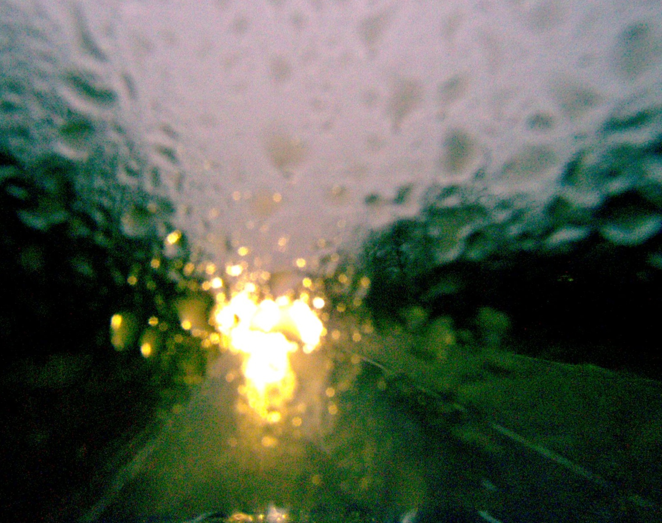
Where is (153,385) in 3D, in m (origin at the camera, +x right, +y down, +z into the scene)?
(-3.97, 2.75, 8.22)

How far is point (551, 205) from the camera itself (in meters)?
34.2

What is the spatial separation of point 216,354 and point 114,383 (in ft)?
19.5

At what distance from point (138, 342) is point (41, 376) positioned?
7658 millimetres

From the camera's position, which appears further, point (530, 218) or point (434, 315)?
point (530, 218)

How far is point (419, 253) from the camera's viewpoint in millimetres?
49540

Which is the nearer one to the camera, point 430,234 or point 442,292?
point 442,292

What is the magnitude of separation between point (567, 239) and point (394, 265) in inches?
1234

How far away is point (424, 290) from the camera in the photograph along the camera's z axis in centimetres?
3245

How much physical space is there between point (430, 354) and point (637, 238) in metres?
8.94

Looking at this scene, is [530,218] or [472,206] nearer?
[530,218]

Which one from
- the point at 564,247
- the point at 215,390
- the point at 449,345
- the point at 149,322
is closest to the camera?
the point at 215,390

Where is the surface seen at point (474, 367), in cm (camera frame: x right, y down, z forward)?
(335, 259, 987)

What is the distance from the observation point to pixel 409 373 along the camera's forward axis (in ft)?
30.5

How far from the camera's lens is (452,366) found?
1016cm

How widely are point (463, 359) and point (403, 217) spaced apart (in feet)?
148

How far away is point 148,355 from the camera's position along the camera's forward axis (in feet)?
51.1

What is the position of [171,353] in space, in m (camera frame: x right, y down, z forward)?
(-6.54, 3.72, 15.19)

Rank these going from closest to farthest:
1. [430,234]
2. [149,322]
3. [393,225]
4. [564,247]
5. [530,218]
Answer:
[564,247], [149,322], [530,218], [430,234], [393,225]

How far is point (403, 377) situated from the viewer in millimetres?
8789

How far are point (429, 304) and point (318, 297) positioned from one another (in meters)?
40.6

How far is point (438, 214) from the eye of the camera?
4417 cm

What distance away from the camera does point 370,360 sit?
1144cm
